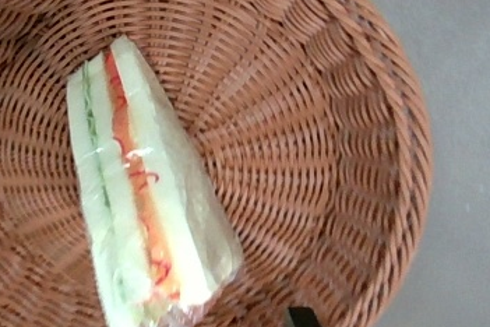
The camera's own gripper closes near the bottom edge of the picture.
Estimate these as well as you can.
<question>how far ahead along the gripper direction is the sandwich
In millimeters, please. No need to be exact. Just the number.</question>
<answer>84</answer>
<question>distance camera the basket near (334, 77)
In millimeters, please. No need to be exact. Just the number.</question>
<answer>299</answer>
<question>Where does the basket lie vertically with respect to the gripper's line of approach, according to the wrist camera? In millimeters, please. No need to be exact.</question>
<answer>up 64</answer>
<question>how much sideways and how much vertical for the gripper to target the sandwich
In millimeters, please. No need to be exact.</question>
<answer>right 2, up 10</answer>
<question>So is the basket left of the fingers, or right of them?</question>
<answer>right</answer>
